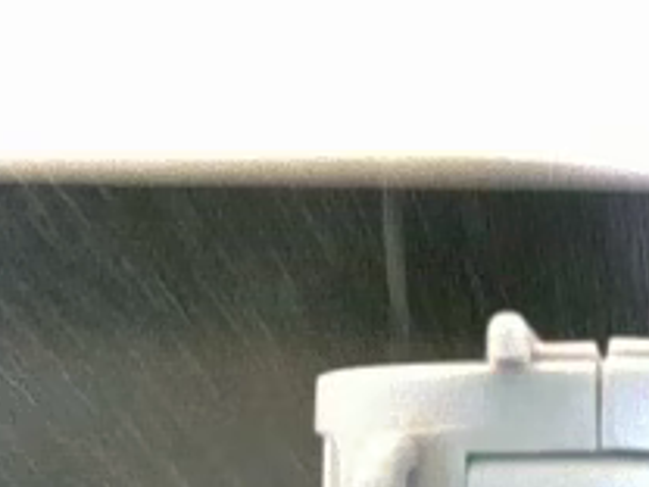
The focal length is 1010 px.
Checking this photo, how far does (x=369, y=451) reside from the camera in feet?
0.26

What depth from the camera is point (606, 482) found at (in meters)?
0.07

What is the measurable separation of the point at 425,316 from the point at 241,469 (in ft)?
0.16

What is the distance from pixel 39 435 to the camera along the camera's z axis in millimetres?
233

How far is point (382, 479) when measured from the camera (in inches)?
3.06

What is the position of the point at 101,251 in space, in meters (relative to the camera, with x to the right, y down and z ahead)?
(-0.046, 0.002, 0.239)

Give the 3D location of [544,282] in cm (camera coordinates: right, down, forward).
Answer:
(4.6, 0.8, 20.8)

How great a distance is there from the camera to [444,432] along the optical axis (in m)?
0.08

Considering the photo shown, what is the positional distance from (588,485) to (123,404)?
0.17 m

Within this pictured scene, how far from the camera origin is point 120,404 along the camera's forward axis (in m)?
0.23

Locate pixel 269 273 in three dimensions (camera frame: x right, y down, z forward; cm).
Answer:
(-1.0, 0.7, 22.7)

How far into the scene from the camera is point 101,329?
0.769ft

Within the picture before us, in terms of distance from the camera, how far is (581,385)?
7.7cm

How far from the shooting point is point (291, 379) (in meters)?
0.22
